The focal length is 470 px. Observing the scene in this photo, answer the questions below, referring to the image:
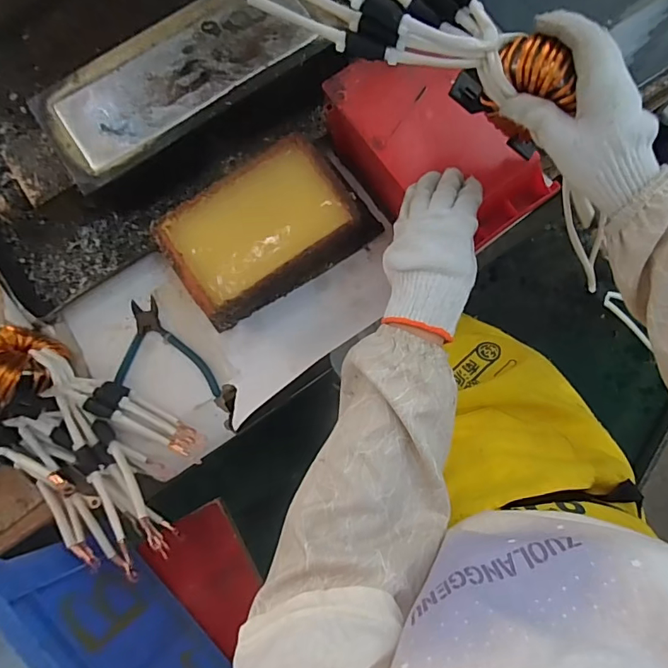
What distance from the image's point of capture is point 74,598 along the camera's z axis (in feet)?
1.790

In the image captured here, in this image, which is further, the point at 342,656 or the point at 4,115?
the point at 4,115

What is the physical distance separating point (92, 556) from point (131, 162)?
1.430 ft

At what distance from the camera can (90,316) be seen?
24.68 inches

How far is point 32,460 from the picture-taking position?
1.945 feet

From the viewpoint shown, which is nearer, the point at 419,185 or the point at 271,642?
the point at 271,642

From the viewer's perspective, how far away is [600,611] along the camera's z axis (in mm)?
230

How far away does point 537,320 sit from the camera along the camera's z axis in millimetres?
1329

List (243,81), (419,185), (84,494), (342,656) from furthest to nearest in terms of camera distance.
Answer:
(84,494), (243,81), (419,185), (342,656)

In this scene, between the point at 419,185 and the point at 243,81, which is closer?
the point at 419,185

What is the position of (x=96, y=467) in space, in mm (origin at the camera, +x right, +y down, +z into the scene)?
(-247, 142, 566)

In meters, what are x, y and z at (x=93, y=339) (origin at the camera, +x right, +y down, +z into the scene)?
(-0.279, 0.003, 0.623)

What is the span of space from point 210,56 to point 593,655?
0.642 metres

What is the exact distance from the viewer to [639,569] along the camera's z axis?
0.230 meters

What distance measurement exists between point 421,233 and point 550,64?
15.7 cm

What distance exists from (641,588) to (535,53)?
1.147ft

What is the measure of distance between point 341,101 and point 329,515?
1.316 ft

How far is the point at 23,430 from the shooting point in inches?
23.21

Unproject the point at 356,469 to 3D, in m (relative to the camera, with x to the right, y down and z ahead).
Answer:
(0.022, 0.100, 0.356)

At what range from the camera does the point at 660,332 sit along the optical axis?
32.5 centimetres

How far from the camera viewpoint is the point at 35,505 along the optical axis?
642 millimetres

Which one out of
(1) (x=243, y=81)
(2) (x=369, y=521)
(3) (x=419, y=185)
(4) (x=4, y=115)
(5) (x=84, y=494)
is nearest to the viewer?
(2) (x=369, y=521)

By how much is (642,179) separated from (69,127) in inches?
23.42
